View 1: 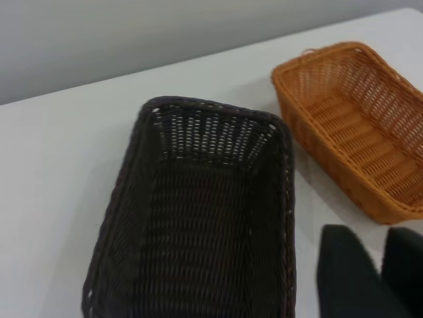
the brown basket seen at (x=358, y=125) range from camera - 69 centimetres.
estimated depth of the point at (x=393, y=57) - 84 centimetres.
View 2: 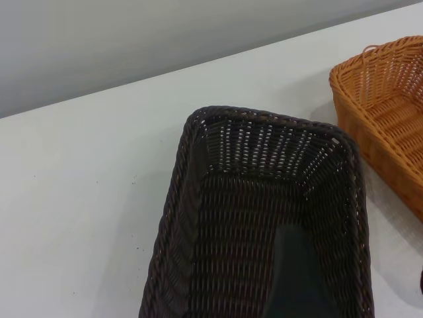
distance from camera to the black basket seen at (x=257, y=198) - 52 centimetres.
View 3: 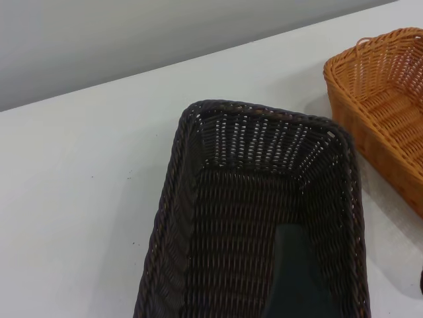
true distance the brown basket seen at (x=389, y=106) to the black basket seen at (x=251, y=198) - 29 centimetres.
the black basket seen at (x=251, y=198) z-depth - 52 centimetres.
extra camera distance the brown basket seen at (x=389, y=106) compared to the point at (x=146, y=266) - 27 centimetres.
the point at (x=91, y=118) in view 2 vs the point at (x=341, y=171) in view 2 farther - The point at (x=91, y=118) in view 2.
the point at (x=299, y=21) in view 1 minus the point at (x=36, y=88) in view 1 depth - 19 centimetres.
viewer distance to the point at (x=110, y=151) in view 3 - 56 centimetres.
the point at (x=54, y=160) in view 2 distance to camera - 56 centimetres.
